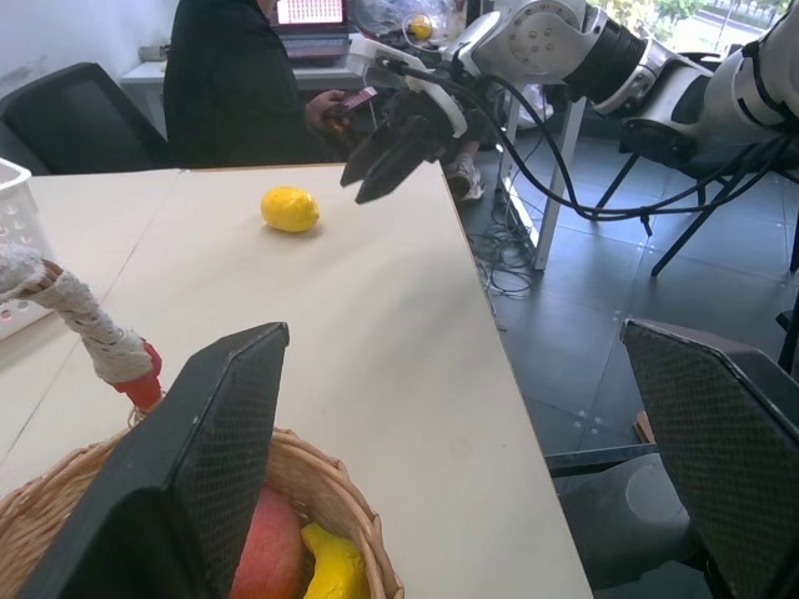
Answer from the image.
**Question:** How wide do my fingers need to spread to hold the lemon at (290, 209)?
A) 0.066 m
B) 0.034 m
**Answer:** A) 0.066 m

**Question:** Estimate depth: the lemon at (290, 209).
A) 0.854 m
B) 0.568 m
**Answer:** B) 0.568 m

